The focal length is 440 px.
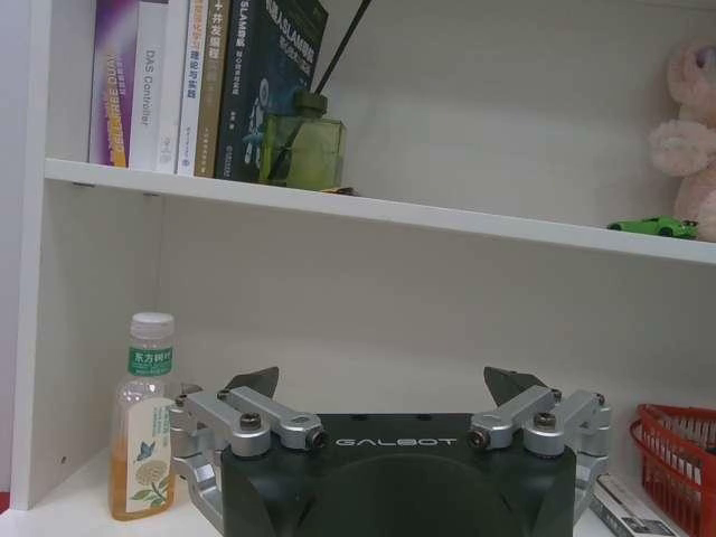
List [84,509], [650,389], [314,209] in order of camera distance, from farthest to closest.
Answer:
1. [650,389]
2. [84,509]
3. [314,209]

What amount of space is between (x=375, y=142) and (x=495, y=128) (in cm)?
17.0

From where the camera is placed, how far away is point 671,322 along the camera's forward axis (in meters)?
0.644

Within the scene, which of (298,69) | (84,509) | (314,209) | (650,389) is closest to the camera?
(314,209)

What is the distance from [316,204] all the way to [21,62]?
0.545 m

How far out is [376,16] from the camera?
606 millimetres

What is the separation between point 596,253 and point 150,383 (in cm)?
60.1

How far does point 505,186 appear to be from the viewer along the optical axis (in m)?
0.628

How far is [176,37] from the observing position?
1.425 feet

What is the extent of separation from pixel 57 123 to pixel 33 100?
0.025 metres

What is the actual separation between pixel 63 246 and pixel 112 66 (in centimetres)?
18.9

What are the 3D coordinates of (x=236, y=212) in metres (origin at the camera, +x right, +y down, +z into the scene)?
(-0.179, -0.091, 0.639)

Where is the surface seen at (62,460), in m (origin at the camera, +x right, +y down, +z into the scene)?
(-0.326, 0.204, 0.478)

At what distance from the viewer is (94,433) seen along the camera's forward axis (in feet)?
1.761

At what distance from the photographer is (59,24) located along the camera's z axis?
0.396m

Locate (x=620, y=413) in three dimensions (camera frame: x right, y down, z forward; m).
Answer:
(0.391, 0.209, 0.659)

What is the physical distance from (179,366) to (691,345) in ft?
2.511

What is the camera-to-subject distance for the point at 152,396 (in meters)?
0.433

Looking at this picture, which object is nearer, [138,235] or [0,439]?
[138,235]

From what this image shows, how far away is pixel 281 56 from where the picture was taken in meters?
0.510

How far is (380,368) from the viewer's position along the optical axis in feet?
2.166

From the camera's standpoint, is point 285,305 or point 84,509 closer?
point 84,509

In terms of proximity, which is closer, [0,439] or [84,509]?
[84,509]
